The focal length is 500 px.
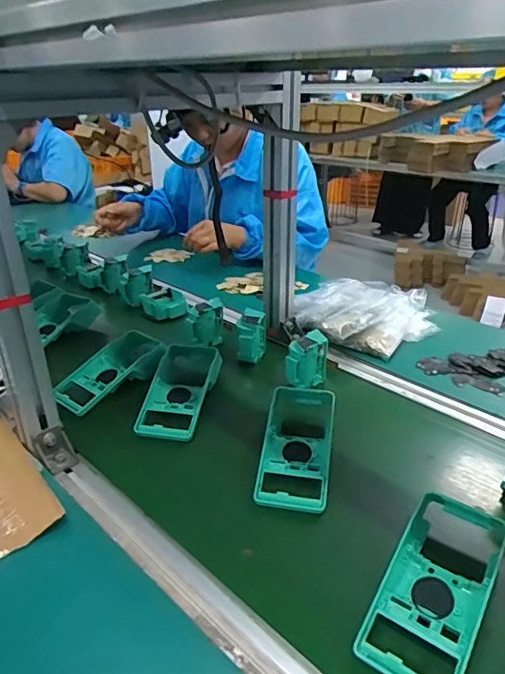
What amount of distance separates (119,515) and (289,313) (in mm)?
492

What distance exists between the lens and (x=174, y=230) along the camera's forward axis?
1.640 metres

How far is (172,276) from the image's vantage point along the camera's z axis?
55.50 inches

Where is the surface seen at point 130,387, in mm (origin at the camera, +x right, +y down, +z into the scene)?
(-185, 77, 752)

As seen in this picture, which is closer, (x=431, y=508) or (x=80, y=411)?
(x=431, y=508)

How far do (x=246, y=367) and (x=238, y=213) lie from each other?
60.5 centimetres

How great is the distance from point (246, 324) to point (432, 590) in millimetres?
491

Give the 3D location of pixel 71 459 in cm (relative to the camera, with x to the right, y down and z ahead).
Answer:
(-22.4, 15.2, 61.8)

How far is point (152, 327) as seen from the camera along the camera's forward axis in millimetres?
1043

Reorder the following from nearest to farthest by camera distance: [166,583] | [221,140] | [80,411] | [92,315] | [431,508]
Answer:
1. [166,583]
2. [431,508]
3. [80,411]
4. [92,315]
5. [221,140]

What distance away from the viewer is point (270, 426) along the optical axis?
623mm

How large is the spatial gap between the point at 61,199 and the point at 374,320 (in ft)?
5.514

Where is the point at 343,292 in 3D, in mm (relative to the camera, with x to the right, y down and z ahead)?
(163, -80, 896)

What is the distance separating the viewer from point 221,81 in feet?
2.149

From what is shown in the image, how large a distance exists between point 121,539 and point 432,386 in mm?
523

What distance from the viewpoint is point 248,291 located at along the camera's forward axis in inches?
44.28

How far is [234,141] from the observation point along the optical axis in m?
1.259

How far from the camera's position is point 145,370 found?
77.8cm

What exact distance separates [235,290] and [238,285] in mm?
18

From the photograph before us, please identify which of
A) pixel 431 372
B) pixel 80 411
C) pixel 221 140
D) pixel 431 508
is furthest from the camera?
pixel 221 140

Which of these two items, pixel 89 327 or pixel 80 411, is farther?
pixel 89 327

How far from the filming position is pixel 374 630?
42.4 cm

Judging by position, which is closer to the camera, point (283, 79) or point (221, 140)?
point (283, 79)
